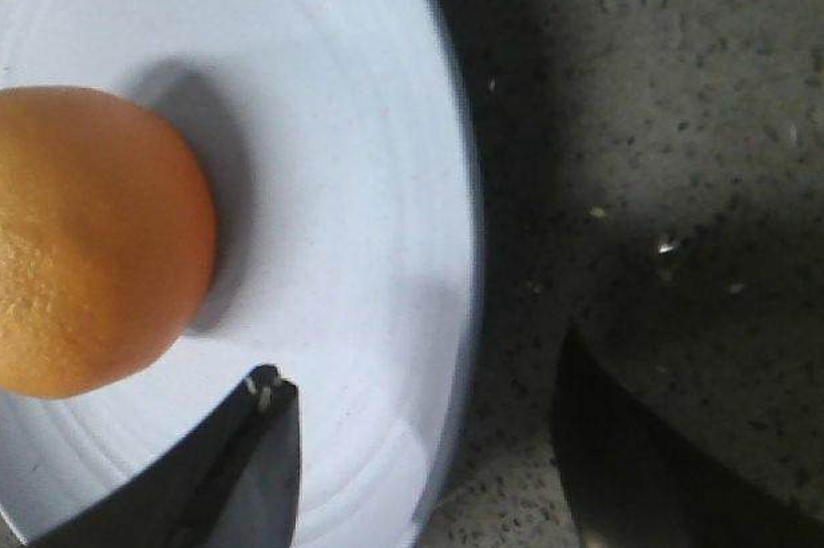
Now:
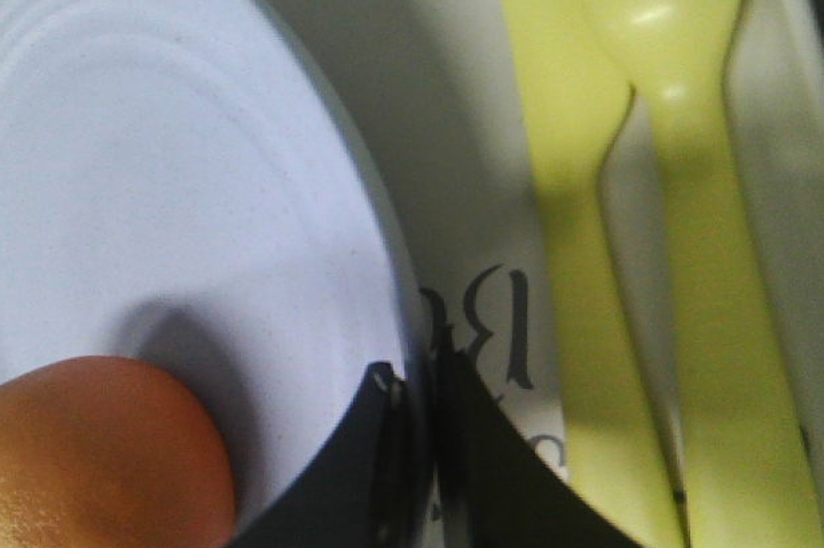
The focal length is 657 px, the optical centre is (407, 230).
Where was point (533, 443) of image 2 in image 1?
out of view
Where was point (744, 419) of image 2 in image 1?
out of view
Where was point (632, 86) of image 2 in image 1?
out of view
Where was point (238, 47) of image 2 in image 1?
out of view
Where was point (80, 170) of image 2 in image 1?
out of view
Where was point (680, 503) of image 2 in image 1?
out of view
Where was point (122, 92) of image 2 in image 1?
out of view
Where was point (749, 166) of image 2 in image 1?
out of view
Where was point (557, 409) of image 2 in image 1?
out of view
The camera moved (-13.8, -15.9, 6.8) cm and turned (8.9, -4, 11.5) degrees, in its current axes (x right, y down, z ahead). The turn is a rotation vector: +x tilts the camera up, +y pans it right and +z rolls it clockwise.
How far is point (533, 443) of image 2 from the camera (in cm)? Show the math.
In image 1: out of view, so can't triangulate
Depth ~ 14.6 cm
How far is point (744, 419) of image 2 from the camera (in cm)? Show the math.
In image 1: out of view, so can't triangulate
Depth ~ 11.9 cm
